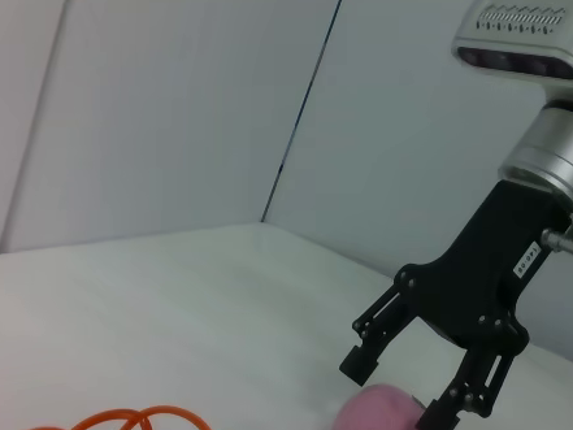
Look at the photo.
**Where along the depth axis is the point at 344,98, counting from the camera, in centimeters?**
That's 89.8cm.

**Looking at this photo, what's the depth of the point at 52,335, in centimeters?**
47.5cm, roughly.

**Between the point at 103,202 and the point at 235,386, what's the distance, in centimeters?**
approx 23.6cm

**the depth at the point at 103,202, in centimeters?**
65.6cm from the camera.

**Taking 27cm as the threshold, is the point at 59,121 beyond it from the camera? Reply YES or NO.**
YES

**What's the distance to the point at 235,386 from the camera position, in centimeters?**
The depth is 48.9cm.

